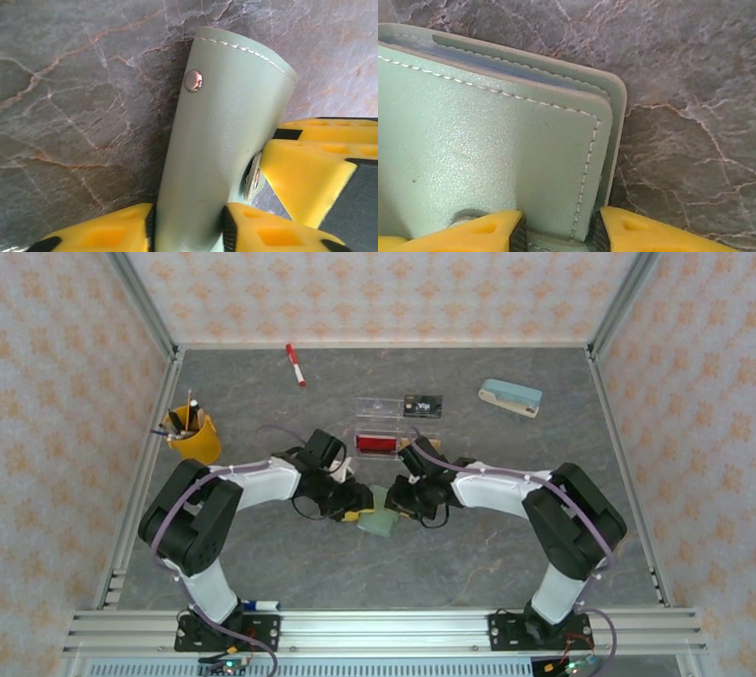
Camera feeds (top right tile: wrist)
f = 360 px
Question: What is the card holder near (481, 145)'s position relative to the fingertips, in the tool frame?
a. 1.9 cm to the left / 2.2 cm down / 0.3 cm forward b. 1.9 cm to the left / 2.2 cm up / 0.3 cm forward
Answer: b.

